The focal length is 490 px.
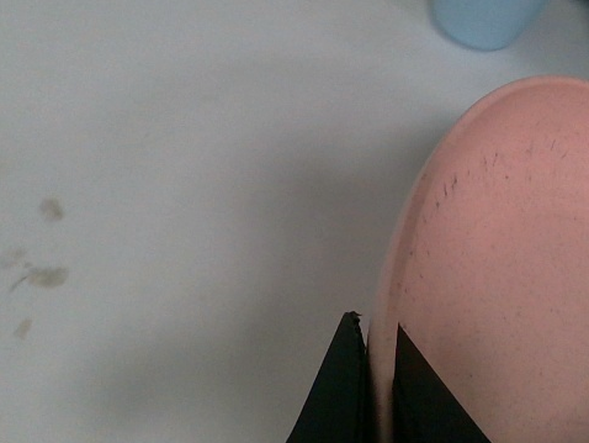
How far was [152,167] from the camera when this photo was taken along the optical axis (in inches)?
9.09

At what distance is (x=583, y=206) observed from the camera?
16.7 cm

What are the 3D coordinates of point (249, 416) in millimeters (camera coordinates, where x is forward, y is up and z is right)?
(185, -73, -17)

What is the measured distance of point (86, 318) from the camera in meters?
0.195

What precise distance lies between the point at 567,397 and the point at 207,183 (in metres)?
0.165

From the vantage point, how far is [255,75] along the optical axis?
0.265 metres

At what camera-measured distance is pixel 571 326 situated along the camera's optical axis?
0.144 metres

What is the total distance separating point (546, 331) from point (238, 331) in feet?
0.371

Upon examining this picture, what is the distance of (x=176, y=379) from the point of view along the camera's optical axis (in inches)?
7.41

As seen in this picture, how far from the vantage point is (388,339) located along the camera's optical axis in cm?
8.5

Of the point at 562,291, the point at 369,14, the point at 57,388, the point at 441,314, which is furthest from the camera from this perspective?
the point at 369,14

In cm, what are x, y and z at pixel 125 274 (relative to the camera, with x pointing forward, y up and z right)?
(20.5, -2.2, -7.0)

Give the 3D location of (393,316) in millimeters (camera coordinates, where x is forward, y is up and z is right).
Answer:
(87, -17, 18)

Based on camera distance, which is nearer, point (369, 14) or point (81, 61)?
point (81, 61)

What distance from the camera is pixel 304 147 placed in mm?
246

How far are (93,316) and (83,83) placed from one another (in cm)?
12.3

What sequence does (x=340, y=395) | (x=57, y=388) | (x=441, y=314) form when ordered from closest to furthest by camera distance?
(x=340, y=395) → (x=441, y=314) → (x=57, y=388)

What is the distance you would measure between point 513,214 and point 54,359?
0.171 m

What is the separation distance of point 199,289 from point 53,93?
12.7 cm

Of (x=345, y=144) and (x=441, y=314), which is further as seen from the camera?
(x=345, y=144)

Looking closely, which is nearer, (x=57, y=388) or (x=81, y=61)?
(x=57, y=388)

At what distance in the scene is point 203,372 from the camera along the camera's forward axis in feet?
0.626

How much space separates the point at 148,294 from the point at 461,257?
127 mm
